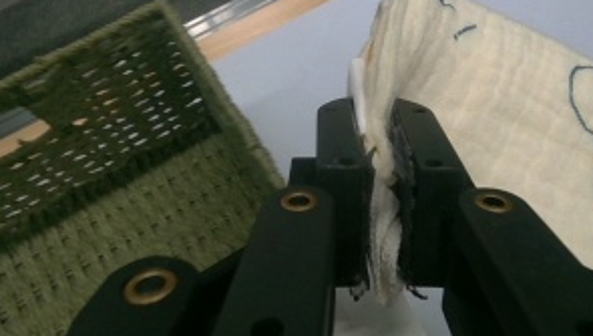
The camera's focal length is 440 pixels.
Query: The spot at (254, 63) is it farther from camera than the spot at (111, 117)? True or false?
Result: true
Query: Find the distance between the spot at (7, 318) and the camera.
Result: about 0.296m
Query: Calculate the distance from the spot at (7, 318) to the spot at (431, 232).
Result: about 0.306m
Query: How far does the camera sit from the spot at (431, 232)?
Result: about 0.085m
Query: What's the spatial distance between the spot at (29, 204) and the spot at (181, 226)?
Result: about 0.103m
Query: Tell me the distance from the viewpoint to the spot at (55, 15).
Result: about 1.318m
